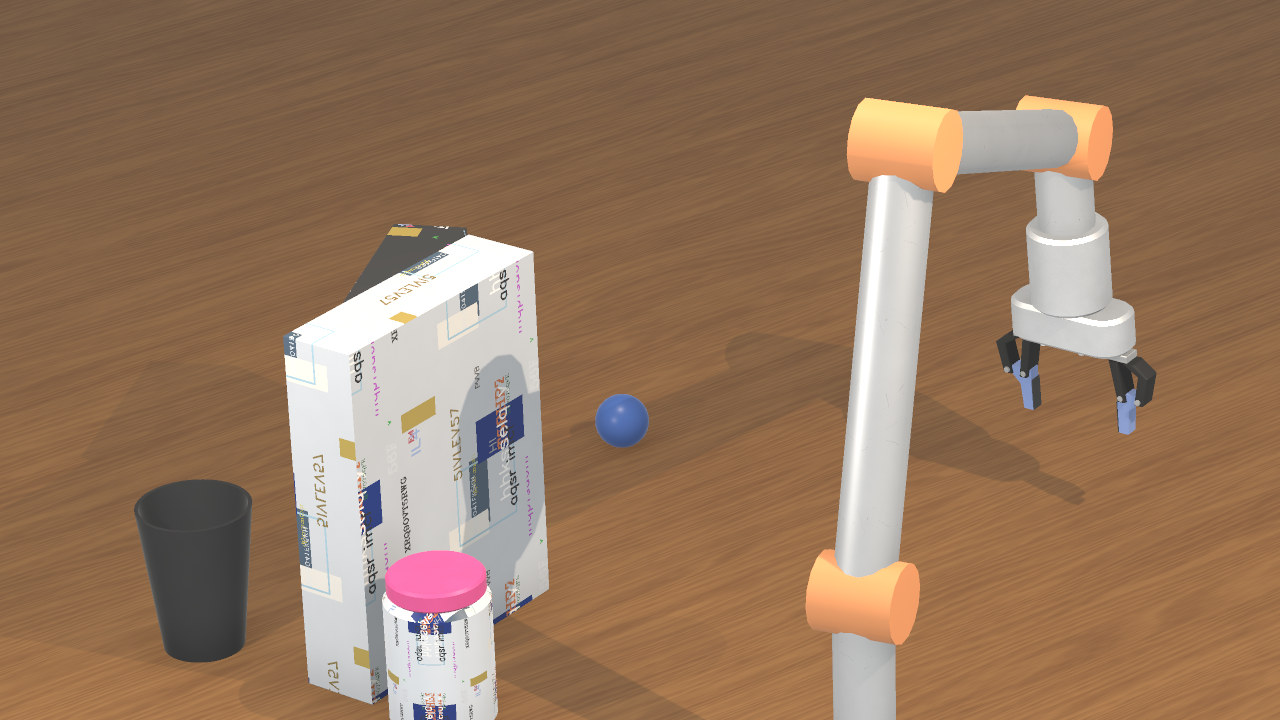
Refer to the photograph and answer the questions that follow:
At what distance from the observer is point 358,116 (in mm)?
4224

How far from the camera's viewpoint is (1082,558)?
132.04 inches

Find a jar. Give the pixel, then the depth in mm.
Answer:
[439,638], 3091 mm

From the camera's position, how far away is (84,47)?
4.42 metres

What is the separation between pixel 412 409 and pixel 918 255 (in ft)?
1.36

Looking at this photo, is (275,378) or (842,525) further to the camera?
(275,378)

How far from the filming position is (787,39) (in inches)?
172.14

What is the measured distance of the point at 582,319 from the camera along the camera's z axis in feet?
12.41

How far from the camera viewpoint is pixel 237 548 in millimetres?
3219

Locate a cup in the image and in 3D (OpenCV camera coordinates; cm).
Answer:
(198, 565), at (-31.8, 14.8, 320.7)

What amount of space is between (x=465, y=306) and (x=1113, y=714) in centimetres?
54.1

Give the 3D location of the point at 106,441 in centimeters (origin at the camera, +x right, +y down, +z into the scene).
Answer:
(-43.0, 6.6, 359.5)

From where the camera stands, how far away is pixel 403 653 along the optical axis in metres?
3.10

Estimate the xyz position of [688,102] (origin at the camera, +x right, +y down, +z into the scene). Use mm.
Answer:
(46, -244, 4228)

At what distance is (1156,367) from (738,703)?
647 millimetres

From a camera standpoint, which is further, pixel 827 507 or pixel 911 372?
pixel 827 507

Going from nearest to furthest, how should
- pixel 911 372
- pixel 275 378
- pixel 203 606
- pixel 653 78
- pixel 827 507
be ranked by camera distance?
pixel 911 372 < pixel 203 606 < pixel 827 507 < pixel 275 378 < pixel 653 78

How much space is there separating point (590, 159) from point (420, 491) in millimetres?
980

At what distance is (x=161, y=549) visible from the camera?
3.21 m
